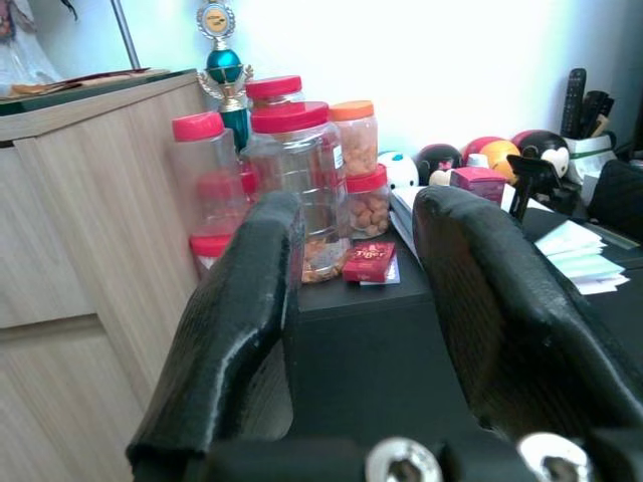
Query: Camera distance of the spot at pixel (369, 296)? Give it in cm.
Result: approx. 55.3 centimetres
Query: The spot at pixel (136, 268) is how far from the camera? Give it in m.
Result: approx. 0.377 metres
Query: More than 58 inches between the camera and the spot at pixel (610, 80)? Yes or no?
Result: no
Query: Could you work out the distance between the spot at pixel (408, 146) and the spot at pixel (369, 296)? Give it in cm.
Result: approx. 42.8 centimetres
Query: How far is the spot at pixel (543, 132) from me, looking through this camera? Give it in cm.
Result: approx. 82.3 centimetres
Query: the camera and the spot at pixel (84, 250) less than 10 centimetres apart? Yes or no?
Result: no
